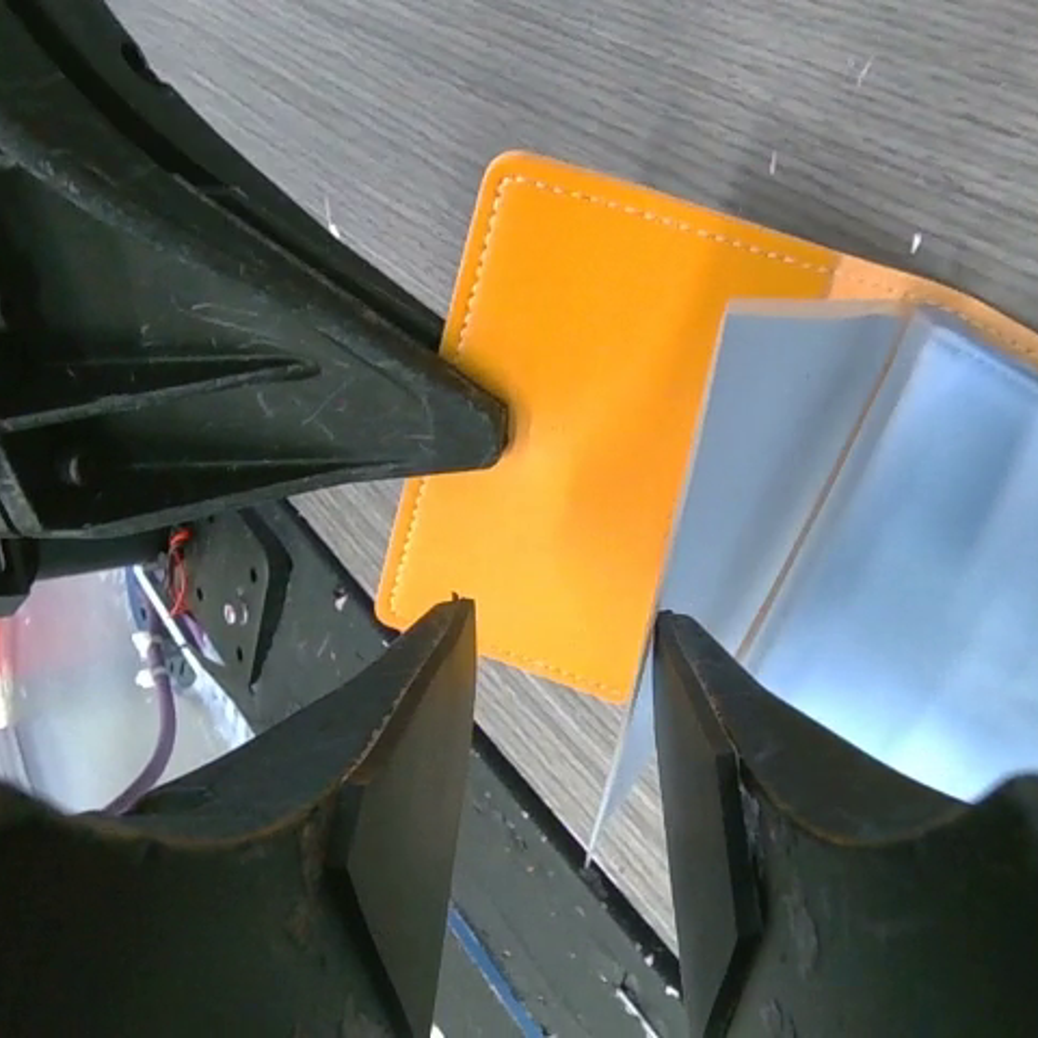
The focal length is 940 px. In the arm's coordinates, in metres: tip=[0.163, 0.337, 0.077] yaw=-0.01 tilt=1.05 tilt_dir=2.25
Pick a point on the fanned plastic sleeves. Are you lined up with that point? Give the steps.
Fanned plastic sleeves: pixel (991, 582)
Going straight down, the gripper lands at: (732, 588)
Gap right in the image ~ 0.045 m
Gap up in the image ~ 0.007 m
Image right, in the arm's axes = (cos(yaw), sin(yaw)) = (cos(-0.01), sin(-0.01)) = (1.000, -0.010)
Image up, in the arm's axes = (-sin(yaw), cos(yaw)) = (0.010, 1.000)
Move = gap right * image right + gap up * image up = 0.045 * (1.000, -0.010) + 0.007 * (0.010, 1.000) = (0.045, 0.007) m
Goal = tip + move = (0.163, 0.337) + (0.045, 0.007) = (0.208, 0.344) m
Length of the move = sqrt(0.045**2 + 0.007**2) = 0.046 m
Lined up (within 0.02 m)? 0.046 >= 0.02, so no
